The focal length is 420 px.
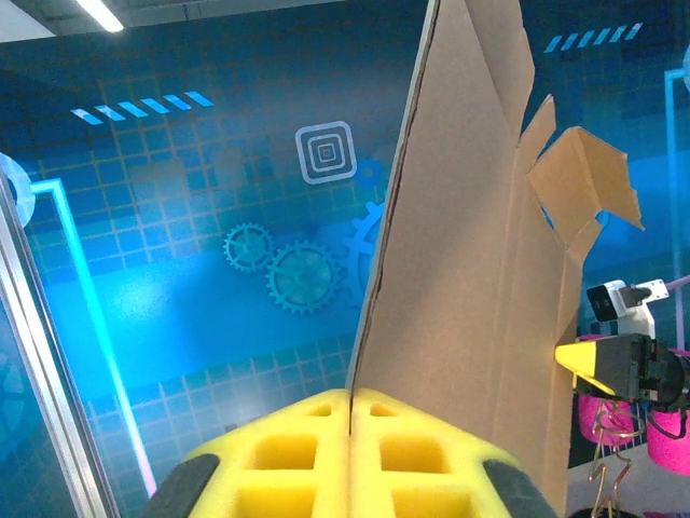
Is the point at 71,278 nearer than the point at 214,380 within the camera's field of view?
Yes

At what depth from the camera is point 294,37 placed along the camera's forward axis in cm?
64.1

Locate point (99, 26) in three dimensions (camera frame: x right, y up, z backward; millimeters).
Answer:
(-345, 326, -584)

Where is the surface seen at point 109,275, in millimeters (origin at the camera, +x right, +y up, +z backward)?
(-359, -26, -635)

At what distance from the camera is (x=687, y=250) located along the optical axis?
32.67 inches

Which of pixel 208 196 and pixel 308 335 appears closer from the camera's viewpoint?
pixel 208 196

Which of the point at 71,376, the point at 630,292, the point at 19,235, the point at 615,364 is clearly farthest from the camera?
the point at 71,376

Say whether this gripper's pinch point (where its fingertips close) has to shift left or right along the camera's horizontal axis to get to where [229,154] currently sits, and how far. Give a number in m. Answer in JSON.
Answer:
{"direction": "left", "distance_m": 0.180}

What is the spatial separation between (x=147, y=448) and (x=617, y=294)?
719 mm

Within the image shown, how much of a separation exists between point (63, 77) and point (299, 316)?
49.2 centimetres

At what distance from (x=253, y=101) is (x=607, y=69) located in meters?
0.623

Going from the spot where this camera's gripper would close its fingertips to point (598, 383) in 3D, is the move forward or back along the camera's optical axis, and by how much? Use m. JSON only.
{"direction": "forward", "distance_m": 0.305}

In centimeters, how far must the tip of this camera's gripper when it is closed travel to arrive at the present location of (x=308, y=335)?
63.3

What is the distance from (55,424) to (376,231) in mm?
572

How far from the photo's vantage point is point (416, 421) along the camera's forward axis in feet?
0.243

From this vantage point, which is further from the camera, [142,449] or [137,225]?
[142,449]

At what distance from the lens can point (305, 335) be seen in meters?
0.714

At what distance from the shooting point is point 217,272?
26.34 inches

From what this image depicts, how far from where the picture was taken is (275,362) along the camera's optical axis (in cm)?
71.0

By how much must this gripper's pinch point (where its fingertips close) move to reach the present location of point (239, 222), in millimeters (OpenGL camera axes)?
(-168, 90, -572)

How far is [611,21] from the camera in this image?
2.381 ft

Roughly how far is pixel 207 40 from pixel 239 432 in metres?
0.675

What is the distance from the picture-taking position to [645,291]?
1.458 feet

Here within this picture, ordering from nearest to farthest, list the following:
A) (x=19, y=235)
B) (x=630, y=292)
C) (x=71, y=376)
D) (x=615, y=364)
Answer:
(x=615, y=364), (x=630, y=292), (x=19, y=235), (x=71, y=376)

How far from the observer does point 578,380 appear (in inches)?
18.64

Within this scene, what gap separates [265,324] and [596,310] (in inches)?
18.79

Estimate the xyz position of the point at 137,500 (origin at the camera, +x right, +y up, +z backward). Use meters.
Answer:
(-0.347, -0.404, -0.694)
